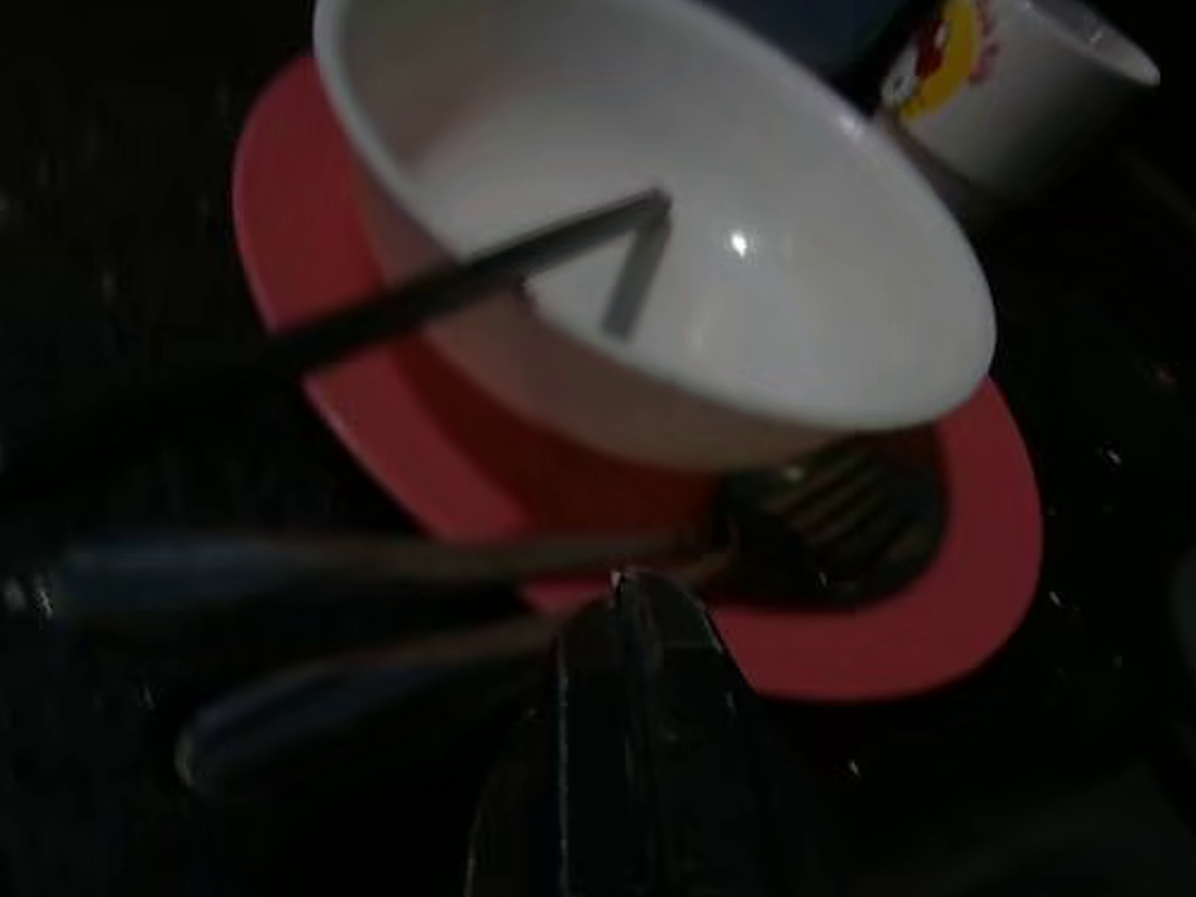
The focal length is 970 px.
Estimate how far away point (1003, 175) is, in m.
0.37
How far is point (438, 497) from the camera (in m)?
0.16
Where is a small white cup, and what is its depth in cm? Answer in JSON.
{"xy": [1013, 77], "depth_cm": 34.9}
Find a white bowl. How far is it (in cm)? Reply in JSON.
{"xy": [514, 89], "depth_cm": 23.7}
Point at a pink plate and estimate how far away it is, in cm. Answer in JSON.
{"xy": [478, 475], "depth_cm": 16.8}
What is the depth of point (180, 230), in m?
0.20
